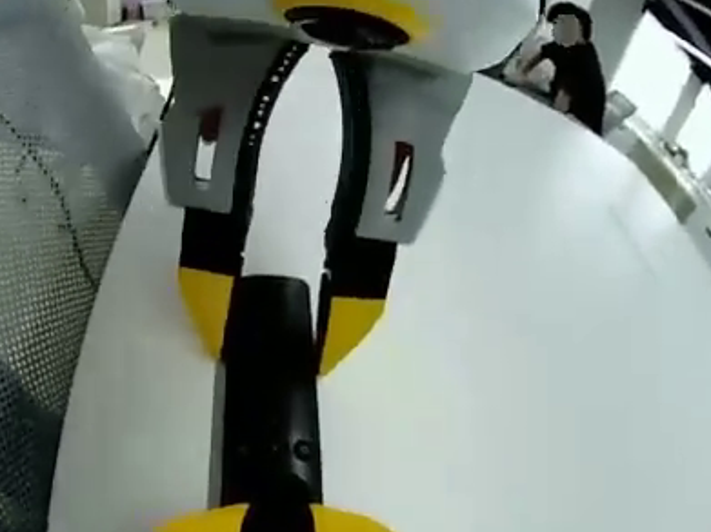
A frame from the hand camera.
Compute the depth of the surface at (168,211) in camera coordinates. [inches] 8.3
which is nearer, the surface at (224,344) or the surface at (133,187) surface at (224,344)
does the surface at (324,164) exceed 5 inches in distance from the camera Yes
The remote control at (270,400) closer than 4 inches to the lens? No
